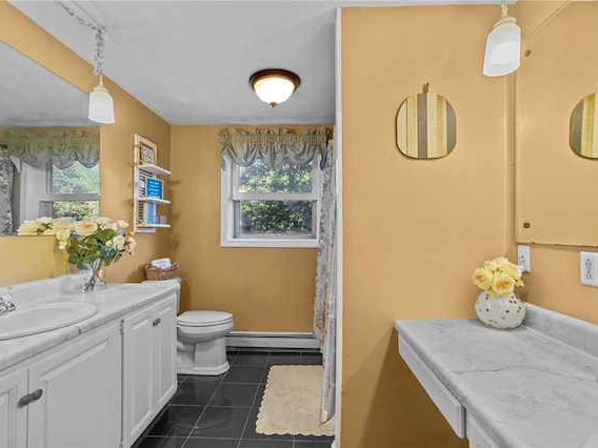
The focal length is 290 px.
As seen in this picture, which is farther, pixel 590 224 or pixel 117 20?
pixel 117 20

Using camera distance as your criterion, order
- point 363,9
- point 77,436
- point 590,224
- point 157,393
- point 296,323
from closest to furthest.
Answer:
point 590,224 → point 77,436 → point 363,9 → point 157,393 → point 296,323

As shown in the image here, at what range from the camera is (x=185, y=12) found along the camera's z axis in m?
1.56

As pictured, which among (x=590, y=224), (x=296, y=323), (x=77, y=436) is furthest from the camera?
(x=296, y=323)

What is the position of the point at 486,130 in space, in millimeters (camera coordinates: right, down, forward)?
(960, -475, 1459)

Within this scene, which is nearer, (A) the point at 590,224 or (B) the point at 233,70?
(A) the point at 590,224

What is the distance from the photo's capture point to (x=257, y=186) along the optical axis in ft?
11.0

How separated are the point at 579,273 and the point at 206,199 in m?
3.04

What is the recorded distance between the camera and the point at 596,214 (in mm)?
1040

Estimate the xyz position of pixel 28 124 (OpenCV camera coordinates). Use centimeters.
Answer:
(-144, -53, 161)

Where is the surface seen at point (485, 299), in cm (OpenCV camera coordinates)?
(86, 35, 132)

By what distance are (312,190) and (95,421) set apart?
2.55 metres

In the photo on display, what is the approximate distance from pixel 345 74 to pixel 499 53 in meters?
0.67

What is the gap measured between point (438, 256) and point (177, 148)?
114 inches

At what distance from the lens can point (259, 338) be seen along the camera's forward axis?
3150mm

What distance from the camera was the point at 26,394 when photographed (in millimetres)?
1046

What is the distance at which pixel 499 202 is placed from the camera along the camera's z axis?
1451mm

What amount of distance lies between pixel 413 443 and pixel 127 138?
2.88m

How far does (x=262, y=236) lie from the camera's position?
3.35m

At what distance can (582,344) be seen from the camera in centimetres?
104

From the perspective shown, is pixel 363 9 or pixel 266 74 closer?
pixel 363 9

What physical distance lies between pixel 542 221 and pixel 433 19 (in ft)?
3.72

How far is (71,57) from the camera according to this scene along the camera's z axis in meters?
1.90
